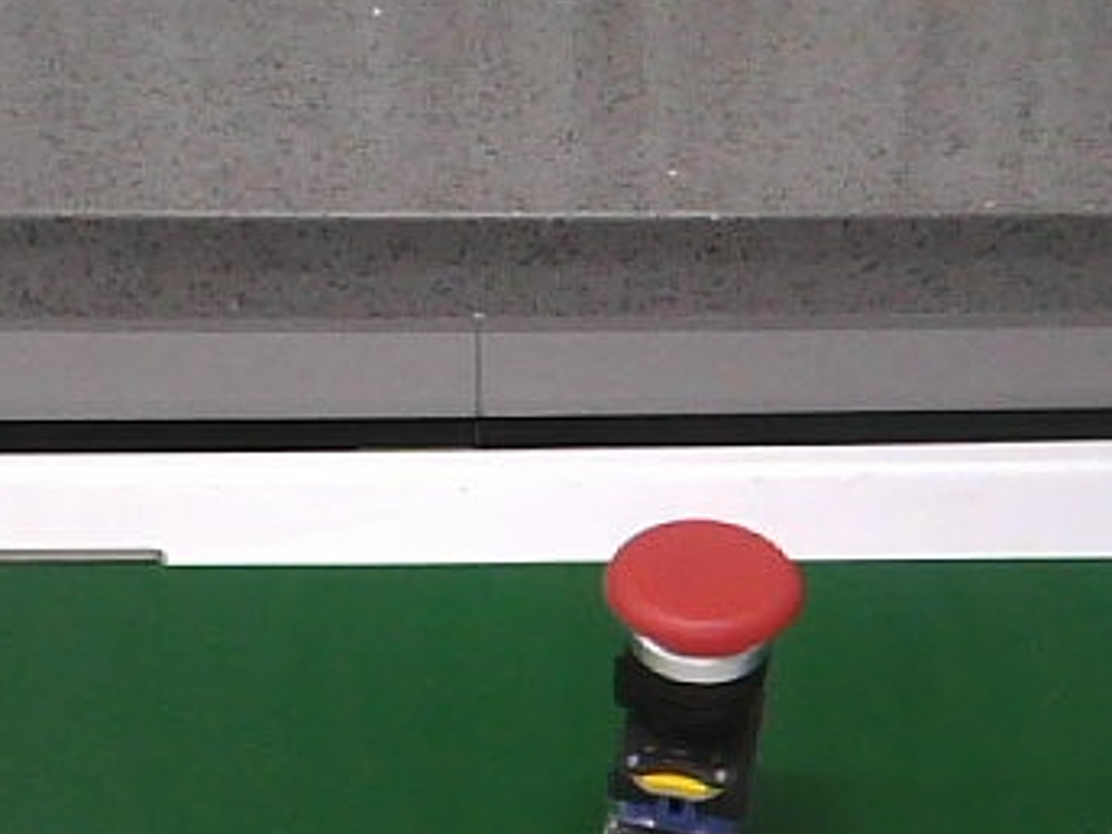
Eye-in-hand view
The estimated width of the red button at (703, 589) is 4.0 cm.
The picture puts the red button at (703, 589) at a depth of 31.5 cm.
